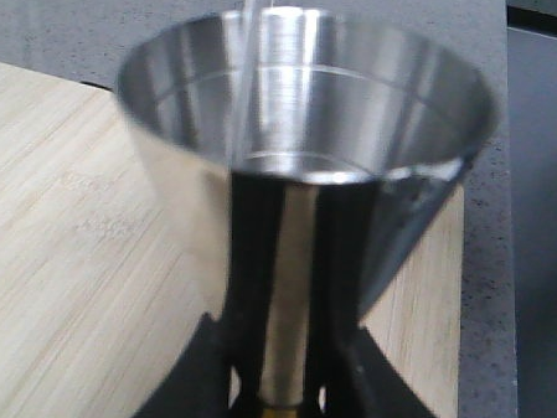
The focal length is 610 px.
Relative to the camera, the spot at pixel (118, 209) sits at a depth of 23.4 cm.
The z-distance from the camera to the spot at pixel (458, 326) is 21.0 cm.
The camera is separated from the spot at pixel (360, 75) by 11.7 cm.
